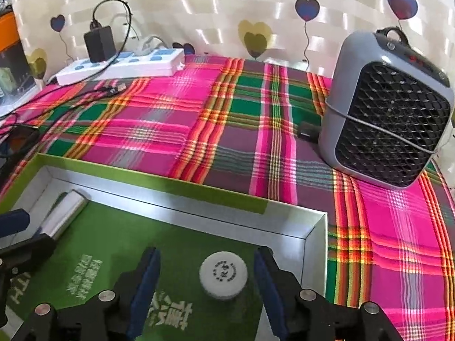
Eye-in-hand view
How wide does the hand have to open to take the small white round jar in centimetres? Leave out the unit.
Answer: 2.7
